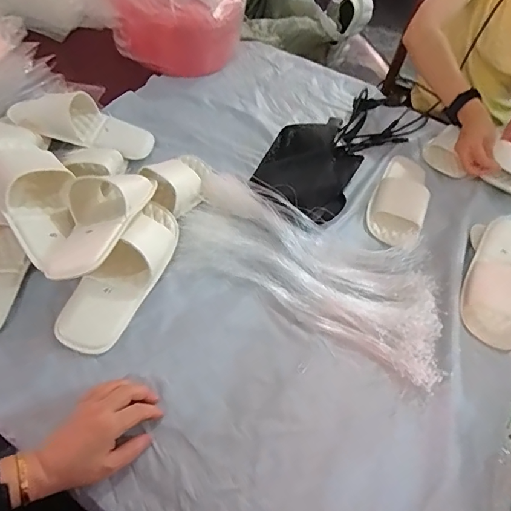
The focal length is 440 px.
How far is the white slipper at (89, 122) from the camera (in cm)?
76.2
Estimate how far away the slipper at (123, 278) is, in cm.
62.2
